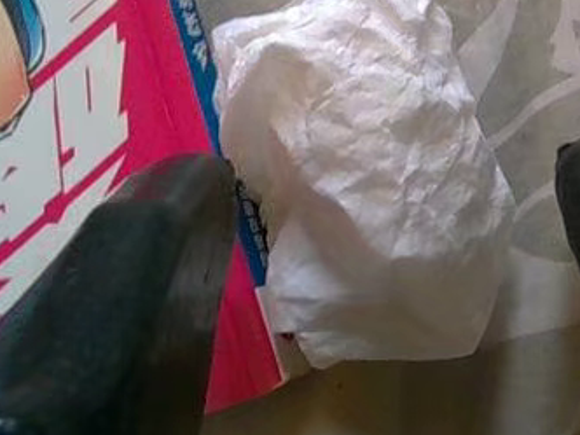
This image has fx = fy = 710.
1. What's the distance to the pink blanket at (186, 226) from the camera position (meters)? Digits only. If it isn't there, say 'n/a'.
n/a
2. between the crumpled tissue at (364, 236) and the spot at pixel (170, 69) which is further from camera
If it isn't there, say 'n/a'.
spot at pixel (170, 69)
